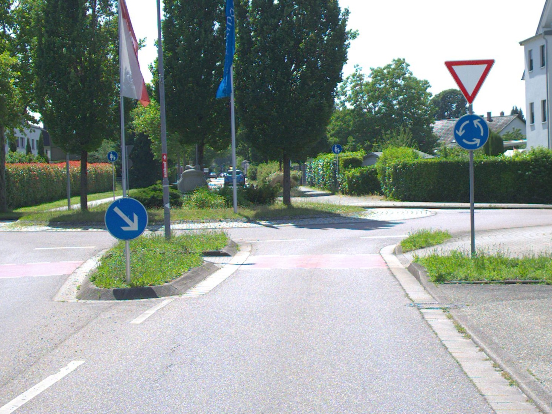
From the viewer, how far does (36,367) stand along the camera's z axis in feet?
35.3

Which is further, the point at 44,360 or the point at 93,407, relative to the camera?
the point at 44,360

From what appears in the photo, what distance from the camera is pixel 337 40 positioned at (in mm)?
42169

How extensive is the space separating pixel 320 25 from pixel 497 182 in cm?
1927

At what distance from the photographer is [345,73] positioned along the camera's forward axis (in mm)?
42721

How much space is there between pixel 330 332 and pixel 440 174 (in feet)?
158

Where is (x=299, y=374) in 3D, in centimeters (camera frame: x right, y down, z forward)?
(19, 133, 1028)

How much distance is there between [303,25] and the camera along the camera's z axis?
4178 centimetres

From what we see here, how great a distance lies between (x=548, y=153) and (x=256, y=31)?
65.1 ft

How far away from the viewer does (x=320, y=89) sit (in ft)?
139

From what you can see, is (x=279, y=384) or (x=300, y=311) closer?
(x=279, y=384)

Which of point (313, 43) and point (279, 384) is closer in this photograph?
point (279, 384)

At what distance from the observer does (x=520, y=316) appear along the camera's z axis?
14.4m

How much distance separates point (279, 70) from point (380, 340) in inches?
1183

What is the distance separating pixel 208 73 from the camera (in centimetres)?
4870

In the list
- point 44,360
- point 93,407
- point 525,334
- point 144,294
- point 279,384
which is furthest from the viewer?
point 144,294

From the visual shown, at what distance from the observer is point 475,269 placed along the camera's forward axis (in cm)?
1949

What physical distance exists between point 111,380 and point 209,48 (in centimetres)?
3931

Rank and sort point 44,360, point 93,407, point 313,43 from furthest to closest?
1. point 313,43
2. point 44,360
3. point 93,407

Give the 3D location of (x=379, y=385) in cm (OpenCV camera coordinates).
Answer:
(79, 134, 976)

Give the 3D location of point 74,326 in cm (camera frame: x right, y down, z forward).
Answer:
(-216, 127, 1382)

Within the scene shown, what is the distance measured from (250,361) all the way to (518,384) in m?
2.41

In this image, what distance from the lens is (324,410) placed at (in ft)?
28.7
